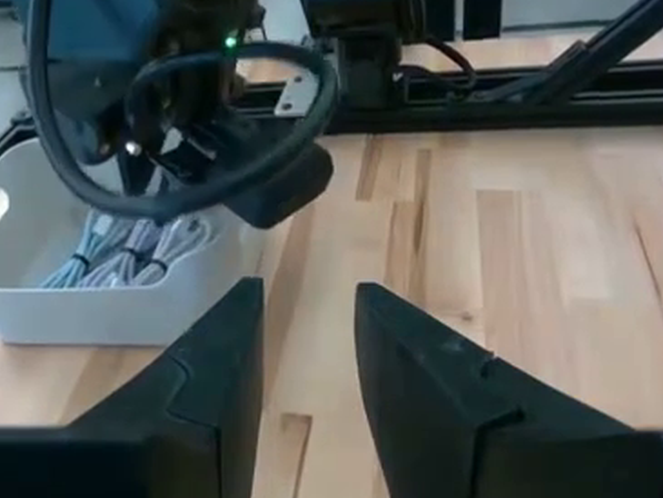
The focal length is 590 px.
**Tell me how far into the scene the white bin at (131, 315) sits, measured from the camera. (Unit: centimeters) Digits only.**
33.2

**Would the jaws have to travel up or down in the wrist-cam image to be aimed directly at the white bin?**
down

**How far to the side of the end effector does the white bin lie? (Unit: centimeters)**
left 8.1

